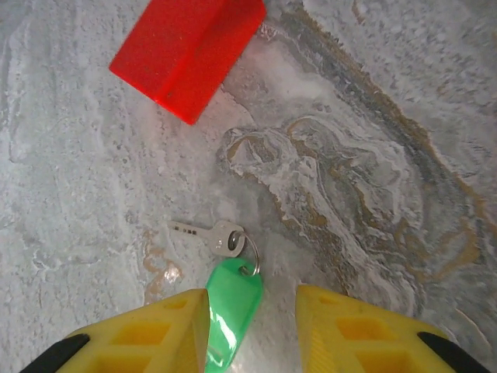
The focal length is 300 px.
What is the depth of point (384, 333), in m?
0.067
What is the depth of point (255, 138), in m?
0.127
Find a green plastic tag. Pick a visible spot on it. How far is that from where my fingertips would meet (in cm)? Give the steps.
Where the fingertips would meet: pixel (252, 301), depth ≈ 9.3 cm
Green plastic tag: pixel (235, 291), depth ≈ 11.7 cm
Forward = object depth − fingertip depth = 11.7 − 9.3 = 2.4 cm
Right of the fingertips ≈ -0.6 cm
Down from the fingertips ≈ 0.5 cm
Total distance = √(forward² + right² + down²) = √(2.4² + (-0.6)² + 0.5²) = 2.5 cm
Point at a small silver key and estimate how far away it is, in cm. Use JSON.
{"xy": [223, 244], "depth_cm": 12.3}
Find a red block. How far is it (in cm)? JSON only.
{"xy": [180, 50], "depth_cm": 10.9}
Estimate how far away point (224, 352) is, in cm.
11.6
